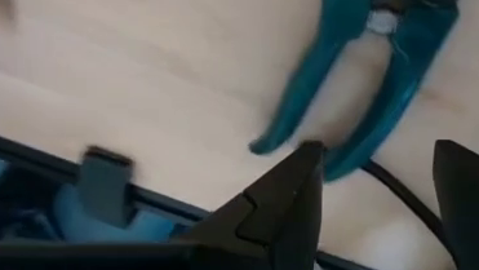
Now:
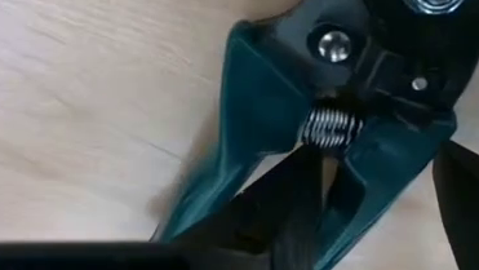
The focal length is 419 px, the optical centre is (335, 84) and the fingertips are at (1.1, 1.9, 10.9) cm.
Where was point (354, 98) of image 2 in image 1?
out of view
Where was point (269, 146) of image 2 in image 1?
[349, 34]
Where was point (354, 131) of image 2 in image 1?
[398, 22]
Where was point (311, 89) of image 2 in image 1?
out of view
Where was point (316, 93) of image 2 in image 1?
out of view
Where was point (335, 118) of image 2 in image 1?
[386, 15]
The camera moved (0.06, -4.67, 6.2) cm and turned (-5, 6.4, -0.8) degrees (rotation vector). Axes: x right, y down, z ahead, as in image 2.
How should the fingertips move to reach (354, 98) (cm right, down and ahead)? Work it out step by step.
Match in image 1: out of view, so can't triangulate
Estimated depth: about 9.0 cm
Right of the camera = (x - centre x) * depth / focal length = (354 - 335) * 9.0 / 419 = 0.4 cm
Down from the camera = (y - centre y) * depth / focal length = (98 - 84) * 9.0 / 419 = 0.3 cm
Offset = (right, down, depth) - fingertips = (0.4, 0.3, 9.0) - (1.1, 1.9, 10.9) = (-0.7, -1.6, -1.9) cm
Would the fingertips close on that exact spot? no
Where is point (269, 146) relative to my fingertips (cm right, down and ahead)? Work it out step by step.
Match in image 1: (349, 34)
Lens distortion: small
With the camera's turn undone = (349, 34) rotated by (5, -6.4, 0.8) degrees = (303, -4)
Shift in y = -4 - 146 = -150 px
Pixels from centre = -4 - 84 = -88 px
Depth = (focal length * move down - pixels from centre * move ahead) / shift = (419 * (-4.67) - (-88) * 6.2) / (-150) = (-1956.73 - (-545.6)) / (-150) = -1411.13 / (-150) = 9.4 cm
Right of the camera = (x - centre x) * depth / focal length = (269 - 335) * 9.4 / 419 = -1.5 cm
Down from the camera = (y - centre y) * depth / focal length = (146 - 84) * 9.4 / 419 = 1.4 cm
Offset = (right, down, depth) - fingertips = (-1.5, 1.4, 9.4) - (1.1, 1.9, 10.9) = (-2.6, -0.5, -1.5) cm
Would the fingertips close on that exact spot? maybe
